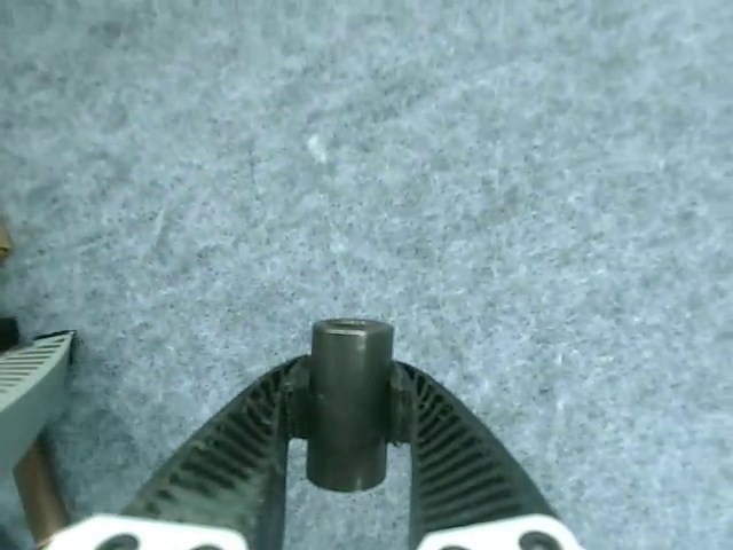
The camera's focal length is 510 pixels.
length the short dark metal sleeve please 3.8 cm.
